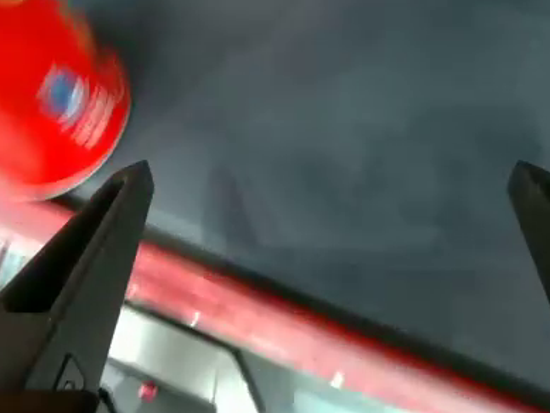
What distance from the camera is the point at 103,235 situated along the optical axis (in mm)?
96

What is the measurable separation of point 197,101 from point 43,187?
0.06 m

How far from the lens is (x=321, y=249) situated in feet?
0.56

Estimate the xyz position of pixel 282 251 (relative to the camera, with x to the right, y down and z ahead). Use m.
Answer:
(0.003, 0.016, 0.170)

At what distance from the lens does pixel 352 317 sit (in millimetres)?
164

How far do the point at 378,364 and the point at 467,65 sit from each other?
0.397 ft

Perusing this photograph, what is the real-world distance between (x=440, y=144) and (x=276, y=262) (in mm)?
77

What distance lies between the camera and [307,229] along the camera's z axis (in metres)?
0.17

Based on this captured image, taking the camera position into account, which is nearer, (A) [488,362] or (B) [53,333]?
(B) [53,333]

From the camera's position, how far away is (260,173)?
17.7 centimetres

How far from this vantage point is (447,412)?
16.1cm

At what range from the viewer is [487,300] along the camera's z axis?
0.536 feet

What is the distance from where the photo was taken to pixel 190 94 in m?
0.18

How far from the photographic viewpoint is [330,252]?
6.67 inches

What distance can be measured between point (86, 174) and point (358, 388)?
5.07 inches

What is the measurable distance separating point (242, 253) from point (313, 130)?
0.05 metres

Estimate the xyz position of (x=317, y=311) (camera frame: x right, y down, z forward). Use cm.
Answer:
(1.6, 3.7, 16.5)

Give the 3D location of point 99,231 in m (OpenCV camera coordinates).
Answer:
(-0.036, 0.005, 0.097)

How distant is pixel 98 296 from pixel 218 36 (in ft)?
0.43
